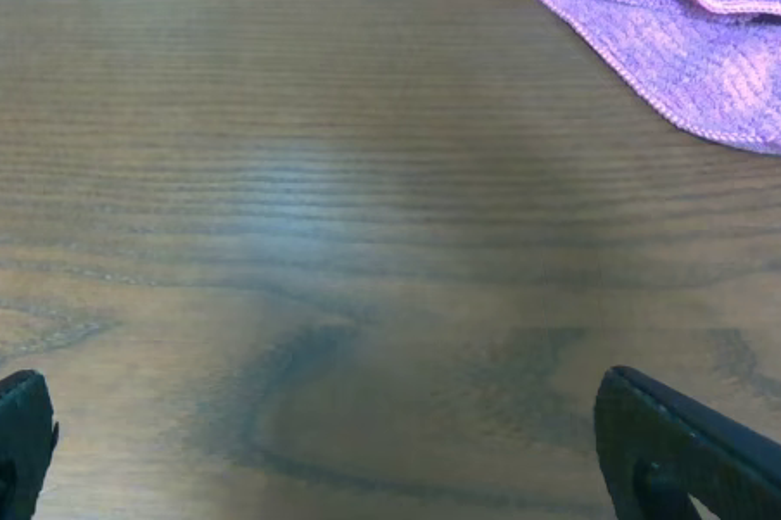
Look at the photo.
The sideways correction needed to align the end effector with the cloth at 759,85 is 0.192 metres to the right.
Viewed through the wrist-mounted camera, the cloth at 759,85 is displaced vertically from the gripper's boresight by 0.019 metres up.
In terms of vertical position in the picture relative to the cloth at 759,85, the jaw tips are further down.
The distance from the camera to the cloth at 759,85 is 0.241 metres.
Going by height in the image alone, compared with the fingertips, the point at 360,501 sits lower.
